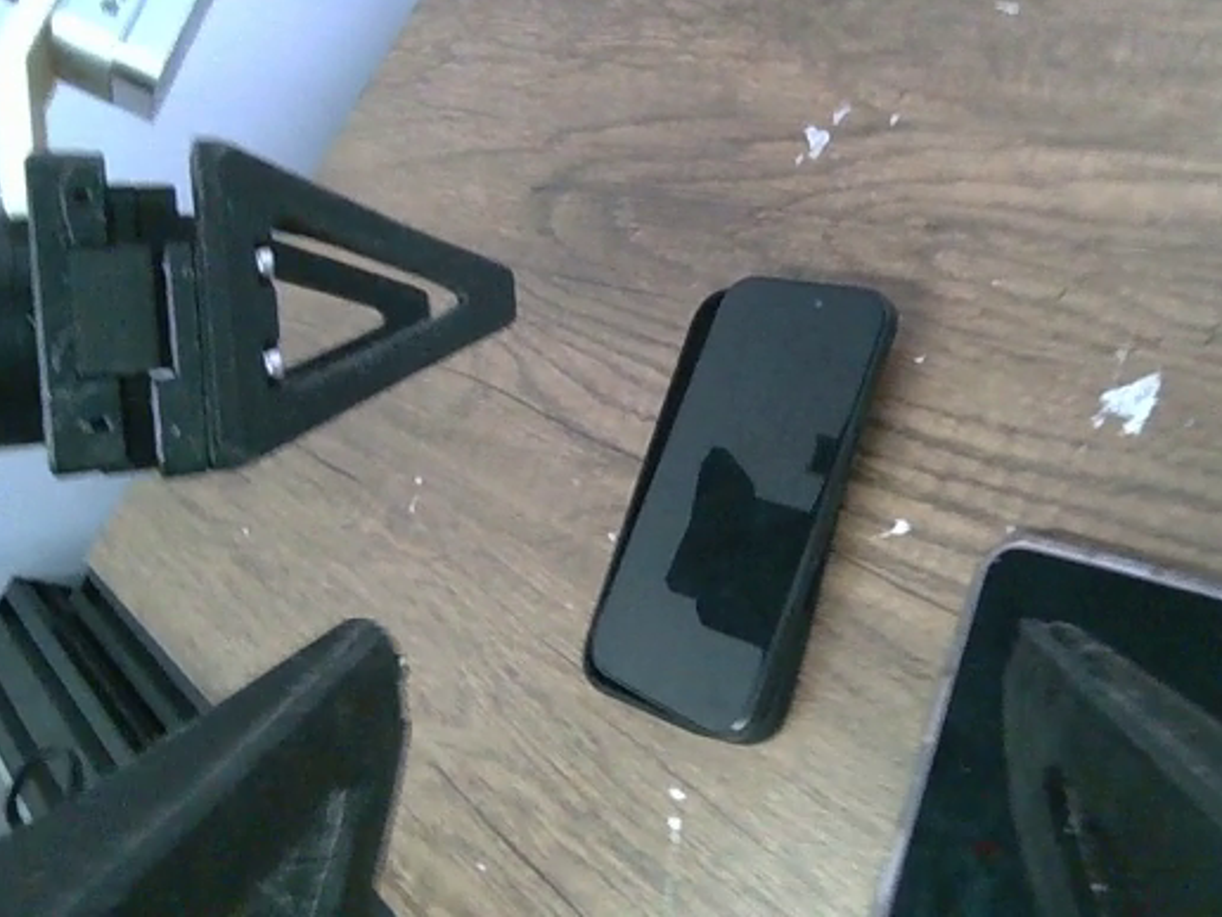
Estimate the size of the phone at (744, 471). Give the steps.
True size ≈ 14.9 cm
Edges: (673, 721), (799, 281)
Apparent size = √((799 − 673)² + (721 − 281)²) = 458 px
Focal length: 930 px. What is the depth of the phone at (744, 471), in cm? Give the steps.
Depth = focal length × true size ÷ apparent size = 930 × 14.9 ÷ 458 = 30.3 cm
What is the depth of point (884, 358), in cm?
29.3
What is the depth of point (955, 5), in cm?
36.4
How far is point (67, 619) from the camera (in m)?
0.524
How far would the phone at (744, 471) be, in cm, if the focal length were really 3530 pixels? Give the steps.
Depth = focal length × true size ÷ apparent size = 3530 × 14.9 ÷ 458 = 114.8 cm
